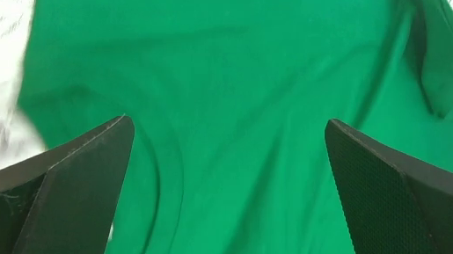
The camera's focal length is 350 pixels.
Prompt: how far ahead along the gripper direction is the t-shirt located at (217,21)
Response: 144 mm

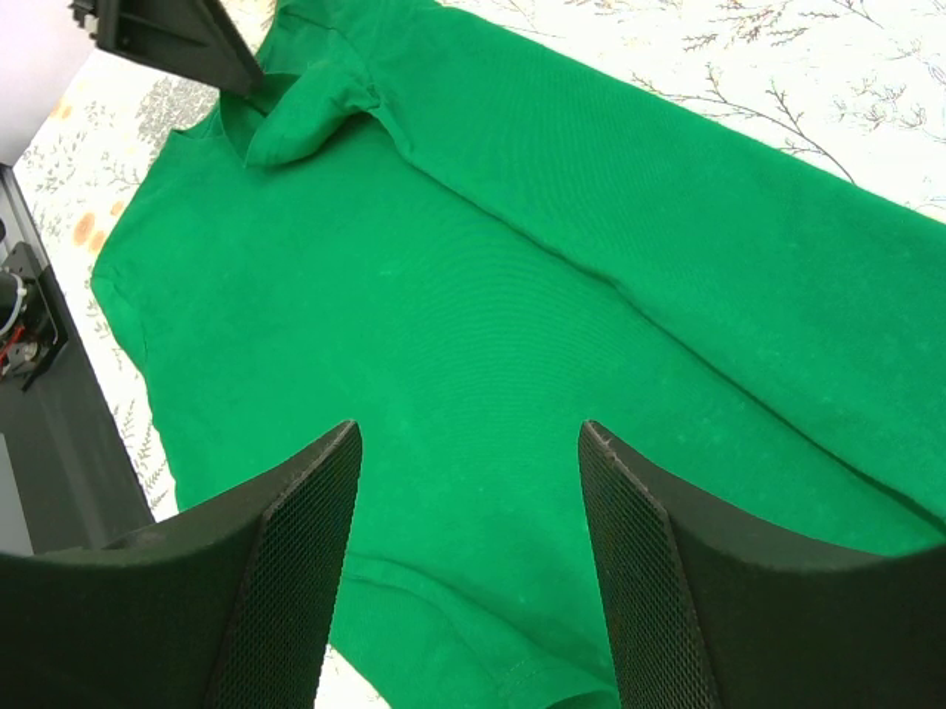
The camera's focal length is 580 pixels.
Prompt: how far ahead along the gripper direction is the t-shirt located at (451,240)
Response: 189 mm

